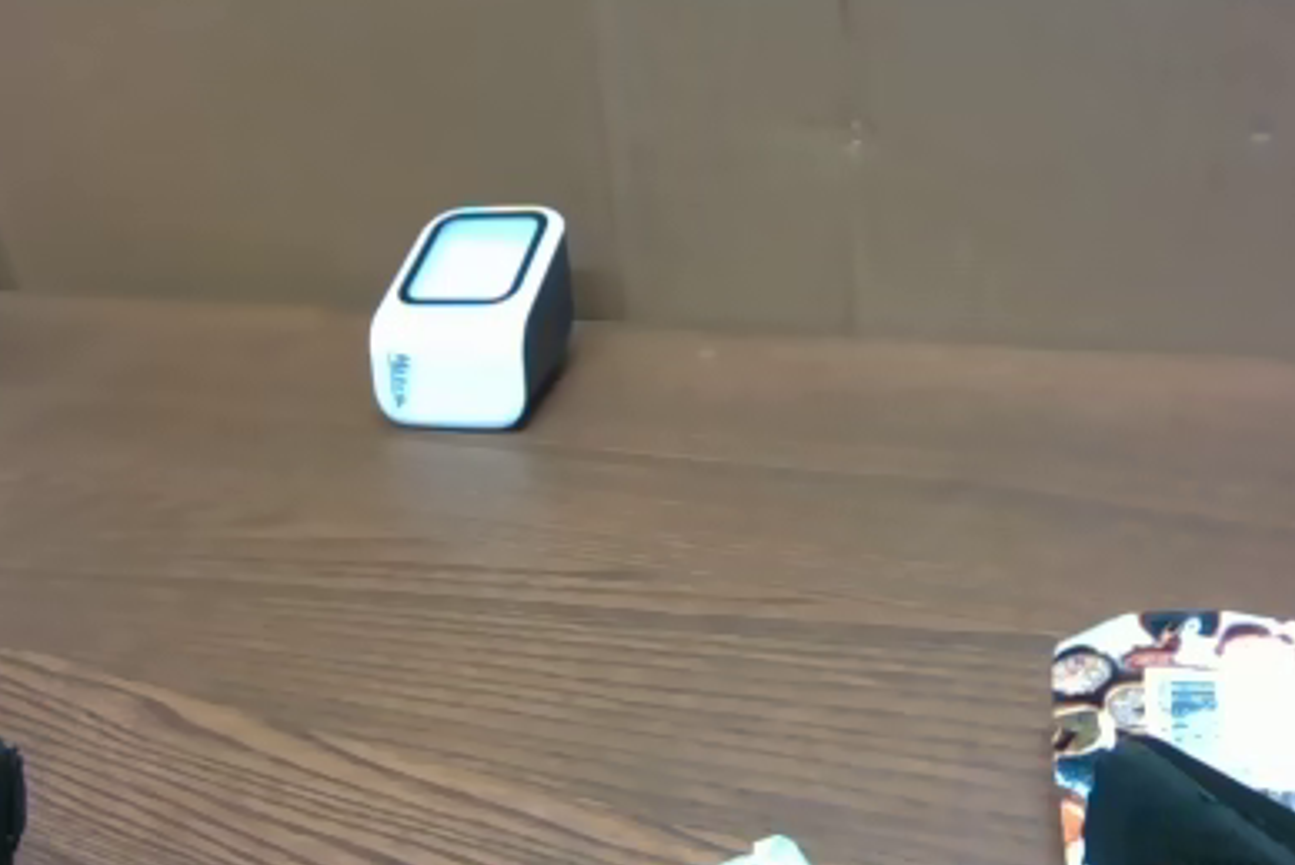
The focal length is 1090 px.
Width of the scanner @ <475, 315> greater than 0.3 metres?
No
The scanner @ <475, 315> is how far from the camera?
0.564 metres from the camera.
